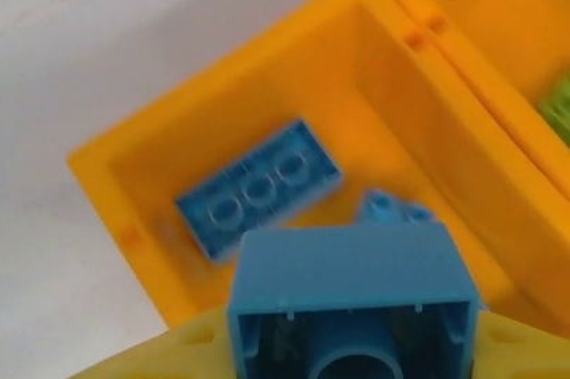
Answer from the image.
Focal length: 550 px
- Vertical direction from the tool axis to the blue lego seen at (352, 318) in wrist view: Up.
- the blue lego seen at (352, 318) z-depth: 7 cm.
